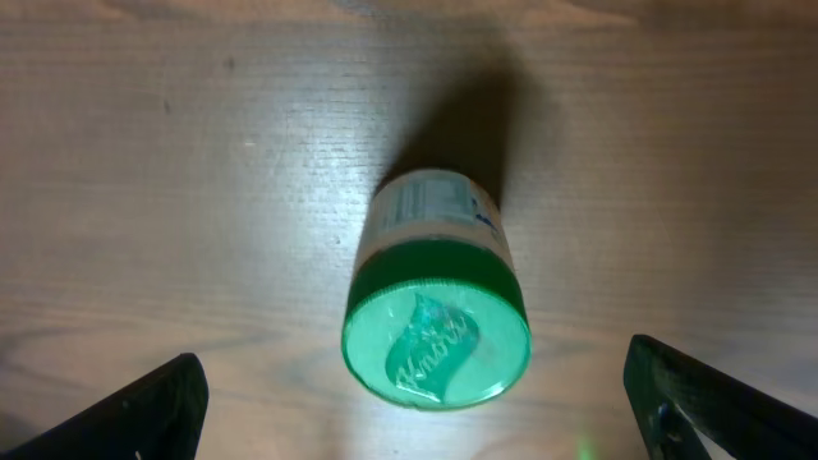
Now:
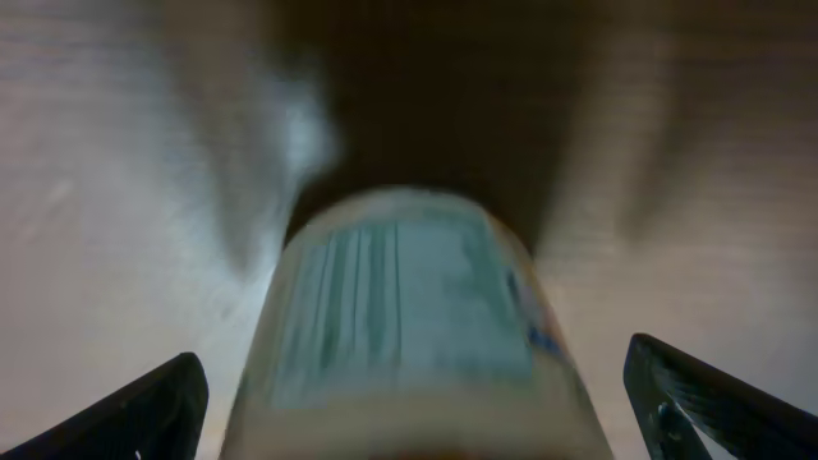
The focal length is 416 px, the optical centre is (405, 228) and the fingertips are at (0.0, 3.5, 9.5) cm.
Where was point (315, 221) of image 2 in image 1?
[390, 184]
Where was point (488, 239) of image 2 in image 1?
[467, 187]
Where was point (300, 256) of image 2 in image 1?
[384, 196]
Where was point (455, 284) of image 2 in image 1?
[447, 199]
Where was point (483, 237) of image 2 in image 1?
[465, 186]
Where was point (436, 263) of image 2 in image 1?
[443, 196]
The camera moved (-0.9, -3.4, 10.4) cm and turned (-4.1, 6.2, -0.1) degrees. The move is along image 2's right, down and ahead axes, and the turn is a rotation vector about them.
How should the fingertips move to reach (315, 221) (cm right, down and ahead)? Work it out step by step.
Same point in image 1: (390, 184)
Lens distortion: small
Without the rotation = (390, 184) rotated by (4.1, -6.2, 0.1) degrees = (344, 153)
Parallax in y = 153 - 221 = -68 px
Pixels from centre = 153 - 228 = -75 px
Depth = (focal length * move down - pixels from centre * move ahead) / parallax = (416 * (-3.4) - (-75) * 10.4) / (-68) = (-1414.4 - (-780)) / (-68) = -634.4 / (-68) = 9.3 cm
Right of the camera = (x - centre x) * depth / focal length = (315 - 405) * 9.3 / 416 = -2.0 cm
Down from the camera = (y - centre y) * depth / focal length = (221 - 228) * 9.3 / 416 = -0.2 cm
From the fingertips = (right, down, depth) - fingertips = (-2.0, -0.2, 9.3) - (0.0, 3.5, 9.5) = (-2.0, -3.7, -0.2) cm
If I closed now, would that point be between the fingertips? no
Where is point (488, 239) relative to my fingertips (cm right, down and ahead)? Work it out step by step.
Same point in image 1: (467, 187)
Lens distortion: small
Without the rotation = (467, 187) rotated by (4.1, -6.2, 0.1) degrees = (422, 157)
Parallax in y = 157 - 239 = -82 px
Pixels from centre = 157 - 228 = -71 px
Depth = (focal length * move down - pixels from centre * move ahead) / parallax = (416 * (-3.4) - (-71) * 10.4) / (-82) = (-1414.4 - (-738.4)) / (-82) = -676 / (-82) = 8.2 cm
Right of the camera = (x - centre x) * depth / focal length = (488 - 405) * 8.2 / 416 = 1.6 cm
Down from the camera = (y - centre y) * depth / focal length = (239 - 228) * 8.2 / 416 = 0.2 cm
From the fingertips = (right, down, depth) - fingertips = (1.6, 0.2, 8.2) - (0.0, 3.5, 9.5) = (1.6, -3.3, -1.3) cm
If I closed now, would that point be between the fingertips? no
